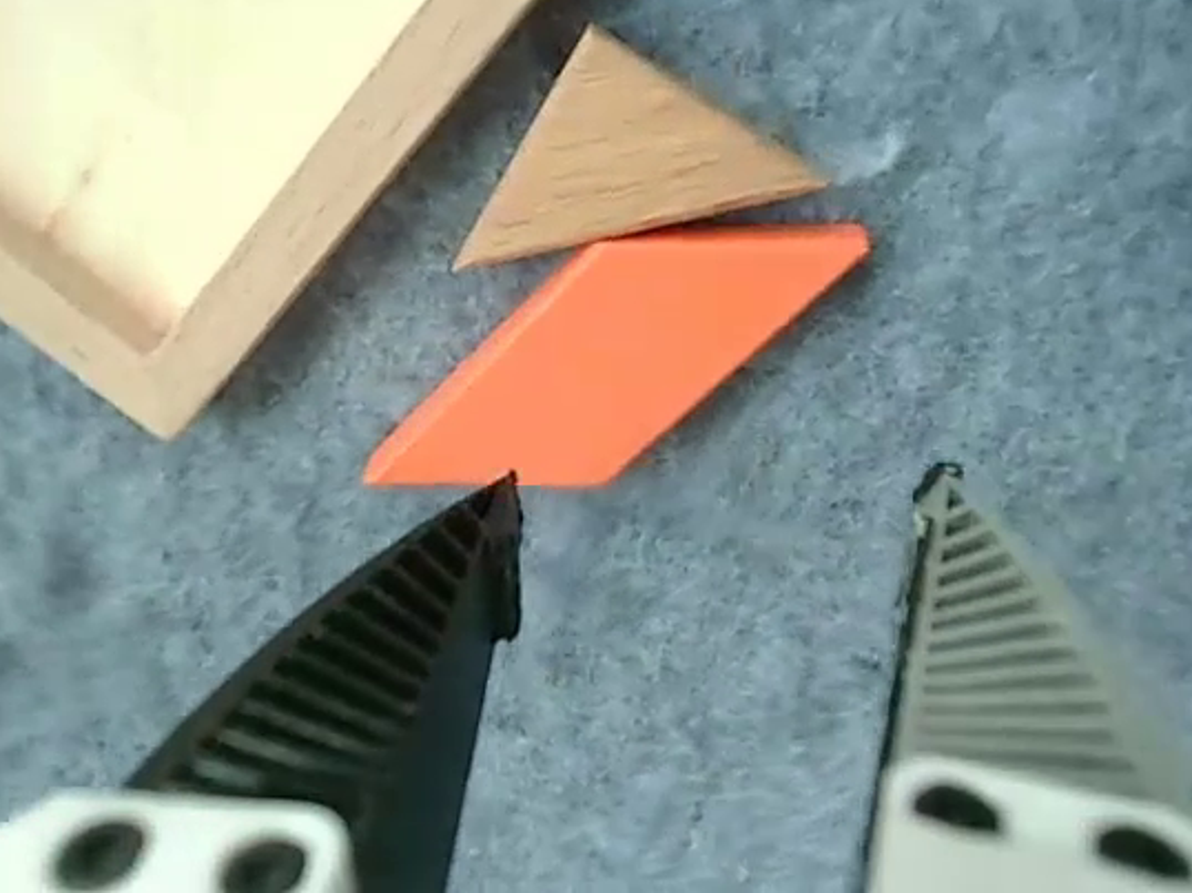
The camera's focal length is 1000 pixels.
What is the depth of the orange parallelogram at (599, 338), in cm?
13.4
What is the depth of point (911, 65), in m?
0.123
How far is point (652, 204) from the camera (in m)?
0.122
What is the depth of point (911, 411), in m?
0.141
